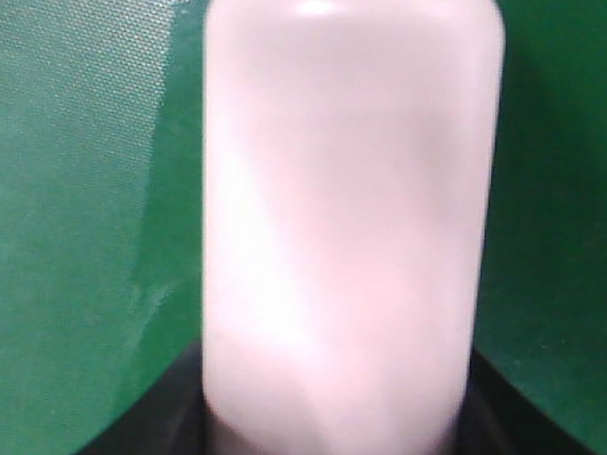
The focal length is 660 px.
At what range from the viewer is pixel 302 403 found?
0.095m

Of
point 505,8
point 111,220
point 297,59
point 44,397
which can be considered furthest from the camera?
point 44,397

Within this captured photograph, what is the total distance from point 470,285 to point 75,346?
0.164m

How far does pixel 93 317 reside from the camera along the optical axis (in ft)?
0.720

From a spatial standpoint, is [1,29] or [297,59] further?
[1,29]

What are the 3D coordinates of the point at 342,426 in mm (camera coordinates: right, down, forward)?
(6, 29, 95)

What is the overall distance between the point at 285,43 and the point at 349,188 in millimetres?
20

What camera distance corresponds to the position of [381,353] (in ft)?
0.301

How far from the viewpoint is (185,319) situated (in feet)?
0.714

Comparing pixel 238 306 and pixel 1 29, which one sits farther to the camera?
pixel 1 29

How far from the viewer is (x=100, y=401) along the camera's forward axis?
23.1 cm

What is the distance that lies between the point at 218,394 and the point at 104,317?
0.422 ft

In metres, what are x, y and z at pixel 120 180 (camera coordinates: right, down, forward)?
(-0.055, -0.014, 0.201)

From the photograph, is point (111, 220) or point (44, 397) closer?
point (111, 220)

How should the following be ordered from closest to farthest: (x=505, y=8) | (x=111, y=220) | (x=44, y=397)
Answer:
(x=505, y=8) → (x=111, y=220) → (x=44, y=397)

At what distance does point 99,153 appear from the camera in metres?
0.199

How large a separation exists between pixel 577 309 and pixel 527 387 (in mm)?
32

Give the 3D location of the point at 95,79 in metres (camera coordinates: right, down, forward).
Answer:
(-0.059, -0.042, 0.191)

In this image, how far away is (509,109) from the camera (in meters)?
0.184

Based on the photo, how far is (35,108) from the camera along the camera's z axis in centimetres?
19.6

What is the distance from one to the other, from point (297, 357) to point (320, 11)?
4.6 centimetres

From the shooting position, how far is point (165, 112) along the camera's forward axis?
19.3cm

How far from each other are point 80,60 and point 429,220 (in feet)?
0.447
